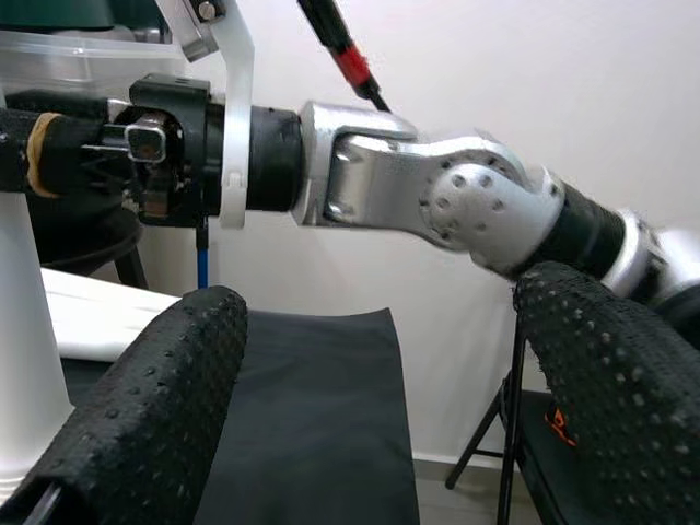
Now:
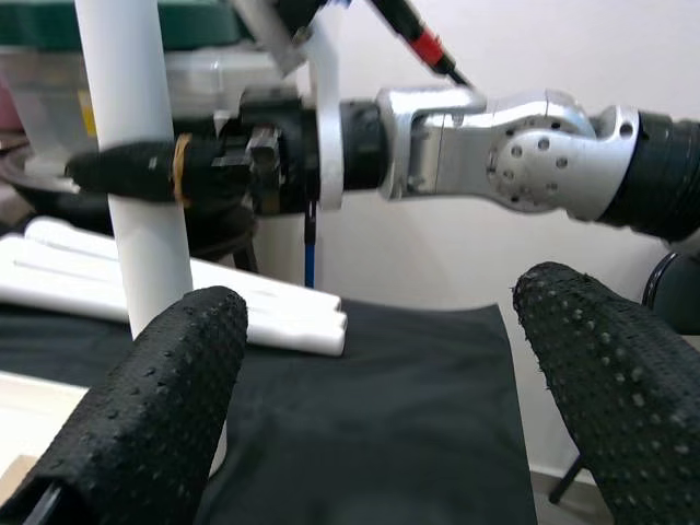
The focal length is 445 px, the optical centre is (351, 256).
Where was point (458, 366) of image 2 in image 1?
[351, 374]
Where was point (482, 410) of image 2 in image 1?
[373, 417]
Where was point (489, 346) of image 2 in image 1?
[381, 350]
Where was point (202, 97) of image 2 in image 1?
[66, 86]
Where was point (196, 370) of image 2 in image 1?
on the gripper
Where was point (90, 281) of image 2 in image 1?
out of view
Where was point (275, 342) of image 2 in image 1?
hidden
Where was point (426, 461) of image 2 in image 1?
[315, 476]
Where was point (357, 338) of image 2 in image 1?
[247, 350]
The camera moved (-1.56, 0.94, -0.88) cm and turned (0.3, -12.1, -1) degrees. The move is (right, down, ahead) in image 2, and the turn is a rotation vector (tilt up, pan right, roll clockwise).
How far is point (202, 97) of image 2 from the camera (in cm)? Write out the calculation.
Match in image 1: (66, 86)
Lens distortion: small
Without the rotation = (66, 86) rotated by (-0.3, 12.1, 1) degrees = (187, 102)
Shift in x = 187 − 202 = -15 px
Pixels from centre = 187 − 351 = -164 px
Depth = (focal length × move right − pixels from centre × move ahead) ÷ shift = (445 × (-1.56) − (-164) × (-0.88)) ÷ (-15) = (-694.2 − 144.32) ÷ (-15) = -838.52 ÷ (-15) = 55.9 cm
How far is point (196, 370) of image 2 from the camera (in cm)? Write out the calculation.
Match in image 1: it moves with the camera, so can't triangulate
Estimated depth ≈ 7.2 cm
